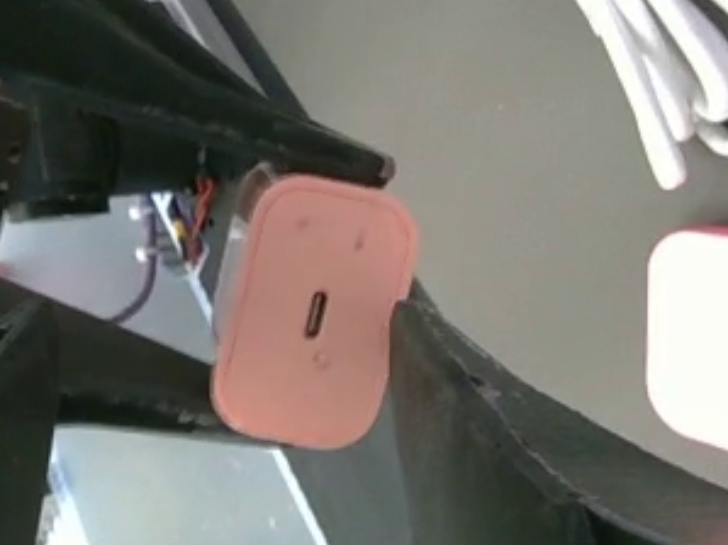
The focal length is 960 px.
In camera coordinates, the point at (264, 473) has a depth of 0.564 meters.
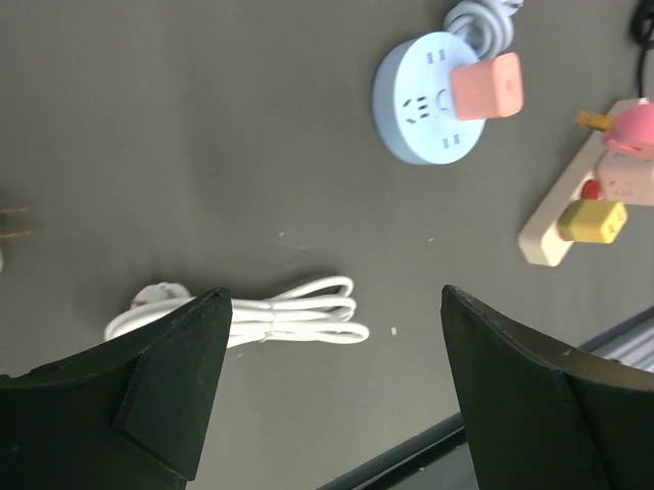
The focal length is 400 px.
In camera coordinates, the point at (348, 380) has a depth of 0.342 meters.
